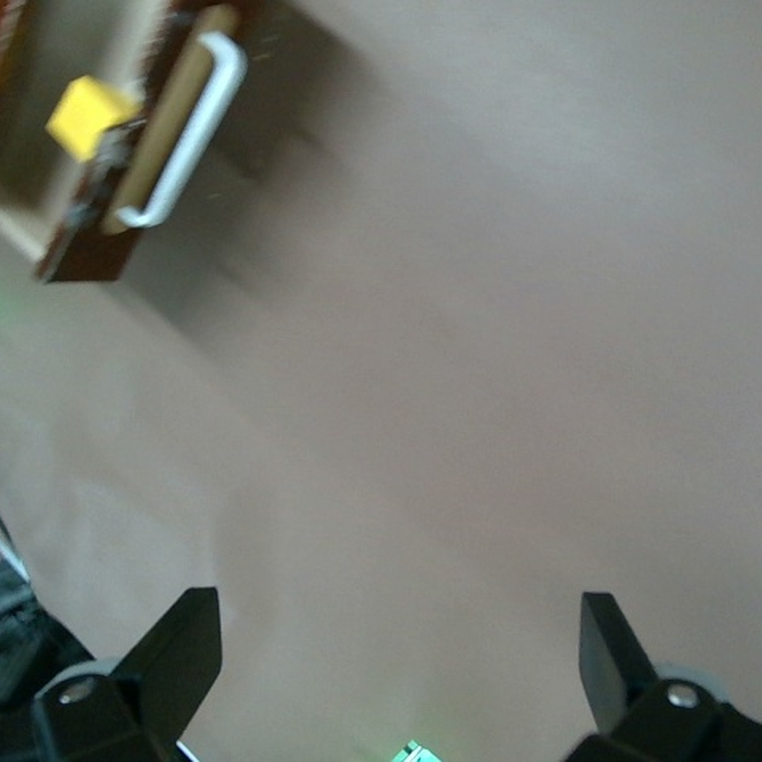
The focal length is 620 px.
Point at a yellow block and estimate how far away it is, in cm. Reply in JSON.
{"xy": [91, 107], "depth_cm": 48.8}
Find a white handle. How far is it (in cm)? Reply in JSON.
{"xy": [229, 56], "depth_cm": 47.0}
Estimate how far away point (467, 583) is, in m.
0.630
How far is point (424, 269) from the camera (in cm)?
60.1
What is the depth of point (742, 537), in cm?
54.0
